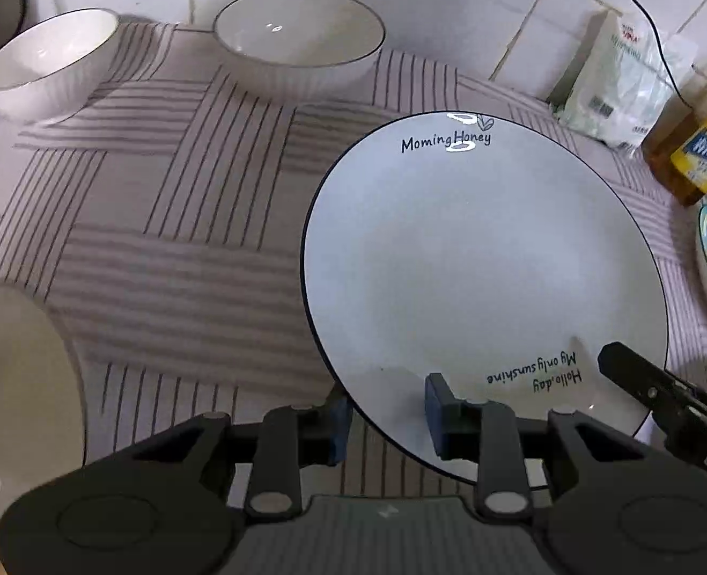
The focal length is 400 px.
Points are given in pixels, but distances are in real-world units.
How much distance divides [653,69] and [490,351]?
0.313m

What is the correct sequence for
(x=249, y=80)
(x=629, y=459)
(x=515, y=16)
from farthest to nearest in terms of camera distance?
(x=515, y=16) → (x=249, y=80) → (x=629, y=459)

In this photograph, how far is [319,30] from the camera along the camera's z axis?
0.262 metres

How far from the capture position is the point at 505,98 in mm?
327

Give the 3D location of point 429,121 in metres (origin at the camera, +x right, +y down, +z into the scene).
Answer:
(0.040, -0.090, 0.202)

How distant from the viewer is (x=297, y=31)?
10.21 inches

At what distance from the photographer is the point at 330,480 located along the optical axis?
175 mm

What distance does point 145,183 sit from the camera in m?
0.220

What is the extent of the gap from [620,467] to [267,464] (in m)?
0.070

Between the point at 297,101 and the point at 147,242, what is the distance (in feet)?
0.423

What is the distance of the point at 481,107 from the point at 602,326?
220 mm

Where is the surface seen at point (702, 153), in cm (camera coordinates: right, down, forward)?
(36.0, -14.5, 28.2)

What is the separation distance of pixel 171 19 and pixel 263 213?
0.246 meters

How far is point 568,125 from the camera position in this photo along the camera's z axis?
33.0 centimetres

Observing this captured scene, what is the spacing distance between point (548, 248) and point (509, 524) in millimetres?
182

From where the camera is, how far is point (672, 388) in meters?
0.130

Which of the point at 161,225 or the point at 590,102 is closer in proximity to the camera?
the point at 161,225

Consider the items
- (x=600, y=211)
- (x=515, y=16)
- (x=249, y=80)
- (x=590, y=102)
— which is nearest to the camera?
(x=600, y=211)

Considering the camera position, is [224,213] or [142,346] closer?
[142,346]

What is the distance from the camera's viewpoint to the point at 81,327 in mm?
179

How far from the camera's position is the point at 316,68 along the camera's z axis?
205mm

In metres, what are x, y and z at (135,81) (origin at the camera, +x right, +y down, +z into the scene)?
(-0.175, -0.161, 0.253)

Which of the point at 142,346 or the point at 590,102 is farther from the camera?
the point at 590,102
